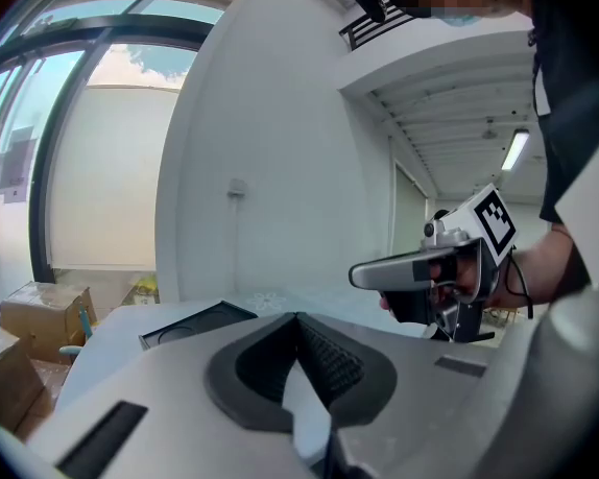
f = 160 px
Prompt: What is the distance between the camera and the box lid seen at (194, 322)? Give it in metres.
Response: 0.310 m.

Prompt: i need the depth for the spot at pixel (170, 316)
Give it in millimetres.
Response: 399 mm.

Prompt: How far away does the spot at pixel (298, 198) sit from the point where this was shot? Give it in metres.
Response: 0.986 m.

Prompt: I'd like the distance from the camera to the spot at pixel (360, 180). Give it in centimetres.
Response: 141.6 cm.

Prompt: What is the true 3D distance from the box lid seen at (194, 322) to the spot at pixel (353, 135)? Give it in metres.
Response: 1.738 m.

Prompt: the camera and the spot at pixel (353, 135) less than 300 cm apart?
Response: Yes.

